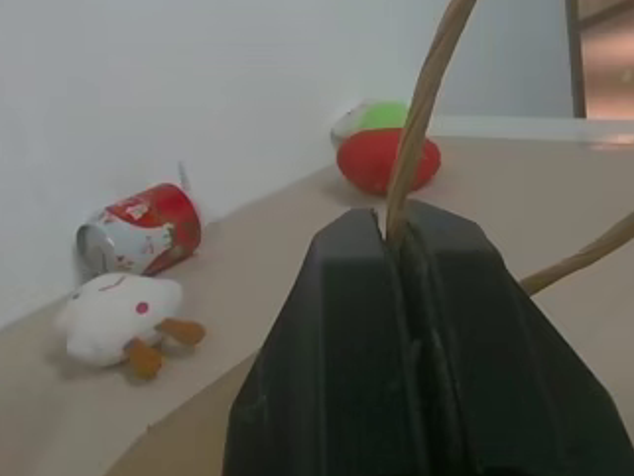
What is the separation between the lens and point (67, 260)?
2.109 feet

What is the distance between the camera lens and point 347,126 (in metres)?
0.856

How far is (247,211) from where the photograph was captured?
76.8 centimetres

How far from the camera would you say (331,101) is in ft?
2.816

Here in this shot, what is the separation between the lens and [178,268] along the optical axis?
656mm

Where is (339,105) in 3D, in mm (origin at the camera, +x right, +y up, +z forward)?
(26, 149, 866)

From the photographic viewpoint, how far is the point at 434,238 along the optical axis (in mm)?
80

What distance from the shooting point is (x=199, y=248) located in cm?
69.4

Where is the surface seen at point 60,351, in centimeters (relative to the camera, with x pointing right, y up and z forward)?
(-17.9, -7.9, 55.2)

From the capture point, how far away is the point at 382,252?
0.261 ft

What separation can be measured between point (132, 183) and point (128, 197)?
1.3 centimetres

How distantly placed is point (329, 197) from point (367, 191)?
0.042 m

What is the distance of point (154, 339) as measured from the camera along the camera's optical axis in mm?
515

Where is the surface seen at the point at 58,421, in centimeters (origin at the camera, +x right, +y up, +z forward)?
(-15.1, -10.8, 46.3)
